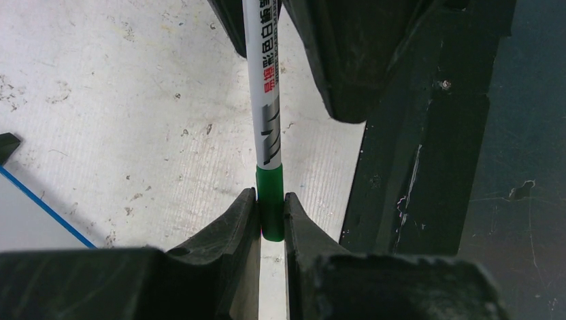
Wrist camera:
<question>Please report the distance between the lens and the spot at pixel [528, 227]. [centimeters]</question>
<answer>33.1</answer>
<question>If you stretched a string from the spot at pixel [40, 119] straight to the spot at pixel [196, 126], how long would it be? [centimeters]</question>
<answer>14.7</answer>
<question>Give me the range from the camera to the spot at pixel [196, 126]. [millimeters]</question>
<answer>294</answer>
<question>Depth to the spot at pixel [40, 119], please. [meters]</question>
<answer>0.279</answer>
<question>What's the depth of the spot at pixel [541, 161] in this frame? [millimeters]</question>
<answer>333</answer>
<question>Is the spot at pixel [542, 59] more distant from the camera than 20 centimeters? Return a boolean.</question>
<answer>true</answer>
